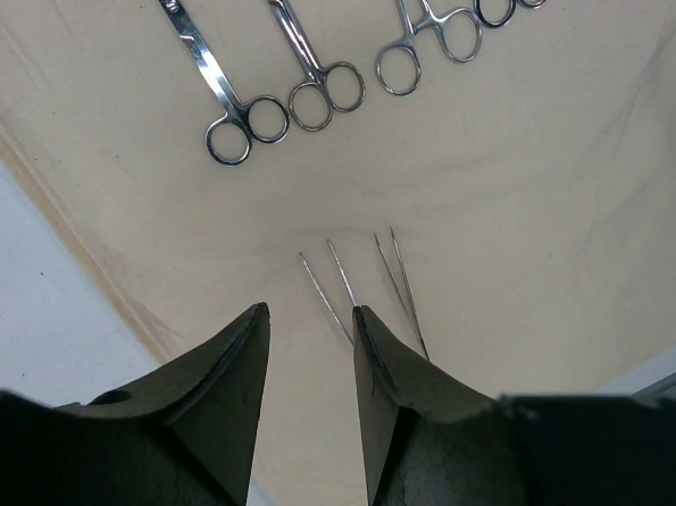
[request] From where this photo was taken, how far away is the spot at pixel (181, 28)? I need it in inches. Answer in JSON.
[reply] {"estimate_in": 10}
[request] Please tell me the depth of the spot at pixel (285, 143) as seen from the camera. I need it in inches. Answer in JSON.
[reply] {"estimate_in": 11}
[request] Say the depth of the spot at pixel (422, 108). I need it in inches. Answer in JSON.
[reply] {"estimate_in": 11}
